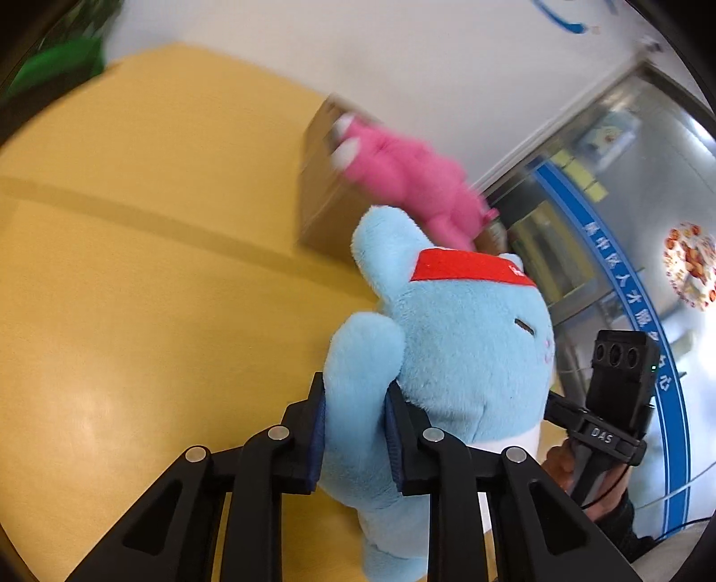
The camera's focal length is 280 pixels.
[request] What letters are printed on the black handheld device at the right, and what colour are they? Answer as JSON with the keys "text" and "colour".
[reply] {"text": "DAS", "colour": "white"}
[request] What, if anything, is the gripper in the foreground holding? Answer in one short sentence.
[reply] It is holding a light blue plush toy by its arm.
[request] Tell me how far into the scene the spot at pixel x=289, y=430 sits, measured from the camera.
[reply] Roughly 7.6 centimetres.
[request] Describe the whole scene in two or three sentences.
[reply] A black two-jawed gripper holds a light blue plush toy with a red headband above a yellowish wooden table. Behind it, a pink plush toy rests on a brown cardboard box against a pale wall. On the right, a hand grips a black device in front of glass panels with a blue strip of white writing.
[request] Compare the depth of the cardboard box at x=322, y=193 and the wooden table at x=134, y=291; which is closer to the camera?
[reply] The wooden table.
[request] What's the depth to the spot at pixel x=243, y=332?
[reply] Roughly 18.2 centimetres.
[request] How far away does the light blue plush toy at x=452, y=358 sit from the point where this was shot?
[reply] Roughly 9.6 centimetres.
